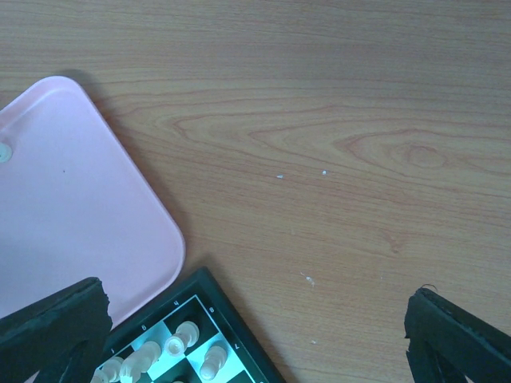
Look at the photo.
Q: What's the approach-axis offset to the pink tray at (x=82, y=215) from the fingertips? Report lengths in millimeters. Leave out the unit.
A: 161
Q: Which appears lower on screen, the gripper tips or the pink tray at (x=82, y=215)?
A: the gripper tips
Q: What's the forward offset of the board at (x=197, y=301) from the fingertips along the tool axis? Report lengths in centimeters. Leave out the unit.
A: 10.4
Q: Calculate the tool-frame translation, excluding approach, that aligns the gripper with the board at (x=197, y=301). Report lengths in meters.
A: left by 0.047, down by 0.106
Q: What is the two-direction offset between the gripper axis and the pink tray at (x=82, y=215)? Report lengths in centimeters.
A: left by 15.6, down by 6.5
